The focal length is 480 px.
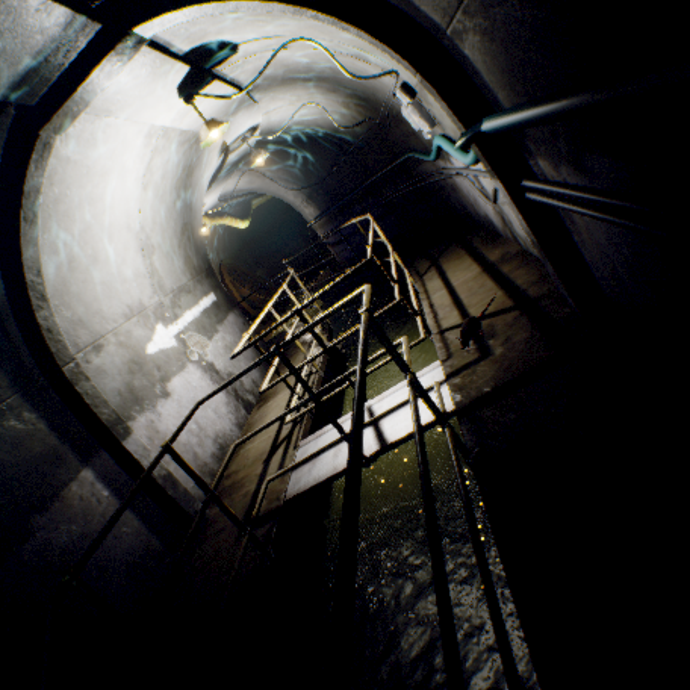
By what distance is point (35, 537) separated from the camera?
3613 mm

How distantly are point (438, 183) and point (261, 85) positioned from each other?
3505 mm

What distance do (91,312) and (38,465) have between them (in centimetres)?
204

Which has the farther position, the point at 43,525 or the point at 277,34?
the point at 277,34

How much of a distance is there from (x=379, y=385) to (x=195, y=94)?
491cm

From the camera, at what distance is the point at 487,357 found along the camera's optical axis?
14.3 ft

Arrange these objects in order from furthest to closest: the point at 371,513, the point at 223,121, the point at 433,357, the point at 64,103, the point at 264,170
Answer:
the point at 264,170 > the point at 433,357 > the point at 223,121 > the point at 371,513 > the point at 64,103

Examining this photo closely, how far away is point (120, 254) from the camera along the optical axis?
20.3ft

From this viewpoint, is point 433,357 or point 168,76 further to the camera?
point 433,357

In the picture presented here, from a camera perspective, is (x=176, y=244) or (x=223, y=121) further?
(x=176, y=244)

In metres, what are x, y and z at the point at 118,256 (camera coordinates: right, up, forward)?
(-2.92, 1.13, 6.14)

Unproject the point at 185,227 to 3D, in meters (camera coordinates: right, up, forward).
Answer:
(-2.80, 2.02, 8.44)

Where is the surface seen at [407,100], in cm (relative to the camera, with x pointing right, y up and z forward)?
(69, 275, 576)

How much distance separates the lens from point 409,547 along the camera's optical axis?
4411mm

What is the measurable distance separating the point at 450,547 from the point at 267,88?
23.7 feet

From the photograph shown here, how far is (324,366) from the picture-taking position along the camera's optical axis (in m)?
7.65

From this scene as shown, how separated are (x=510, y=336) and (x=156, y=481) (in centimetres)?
374

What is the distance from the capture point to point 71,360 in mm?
4580

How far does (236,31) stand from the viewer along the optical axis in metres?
4.89

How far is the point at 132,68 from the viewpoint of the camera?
4.21m

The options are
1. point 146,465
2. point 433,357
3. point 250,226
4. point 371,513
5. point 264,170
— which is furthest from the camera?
point 250,226

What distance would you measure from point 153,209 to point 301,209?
7.77 m

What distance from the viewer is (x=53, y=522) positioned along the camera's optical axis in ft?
12.5
